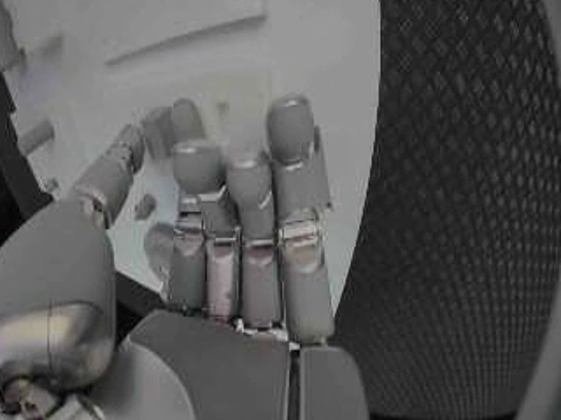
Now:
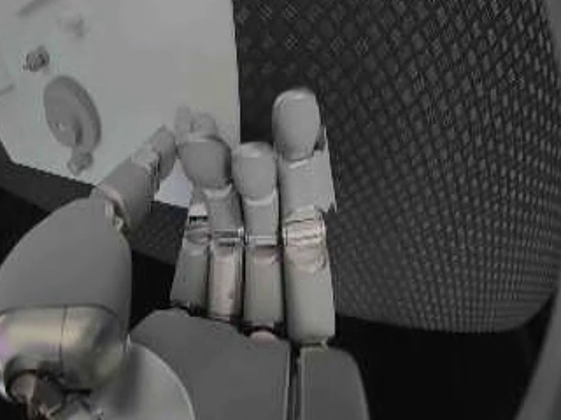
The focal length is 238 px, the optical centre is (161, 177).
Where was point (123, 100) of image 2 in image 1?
hidden
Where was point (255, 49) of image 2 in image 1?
[362, 259]
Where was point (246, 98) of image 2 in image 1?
[345, 286]
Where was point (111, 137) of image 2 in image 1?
hidden
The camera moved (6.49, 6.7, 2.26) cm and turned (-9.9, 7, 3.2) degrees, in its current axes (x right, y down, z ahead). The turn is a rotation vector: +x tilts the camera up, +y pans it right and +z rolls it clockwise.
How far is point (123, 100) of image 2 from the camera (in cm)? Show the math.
In image 1: hidden, so can't triangulate
Depth by eye ≈ 16.9 cm
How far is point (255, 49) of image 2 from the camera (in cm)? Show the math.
In image 1: (362, 259)
Lens distortion: too large to triangulate
Depth by eye ≈ 11.1 cm
